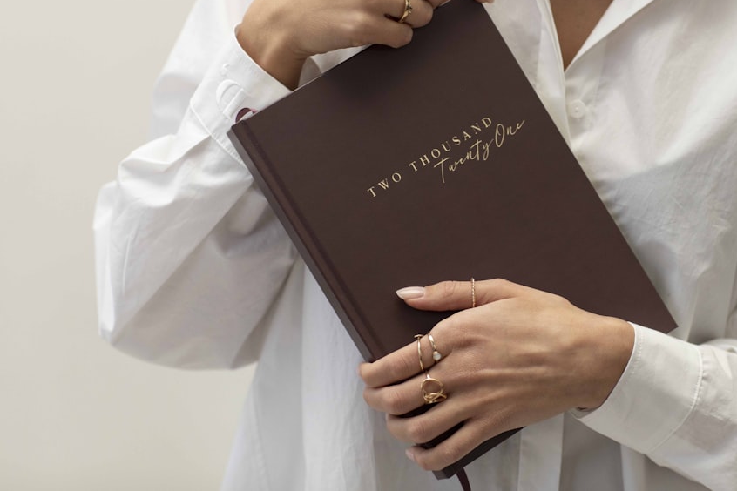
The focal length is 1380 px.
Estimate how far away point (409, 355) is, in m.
0.737
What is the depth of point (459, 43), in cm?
75.9
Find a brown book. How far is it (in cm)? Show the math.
Pixel: (436, 187)
Opposite edges: (265, 110), (672, 323)
Size in the image = √((672 - 265)² + (323 - 110)²) = 459 px
Actual size ≈ 25.2 cm
Distance = focal length · actual size / size in the image = 1380 · 25.2 / 459 = 75.8 cm
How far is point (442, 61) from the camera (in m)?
0.757
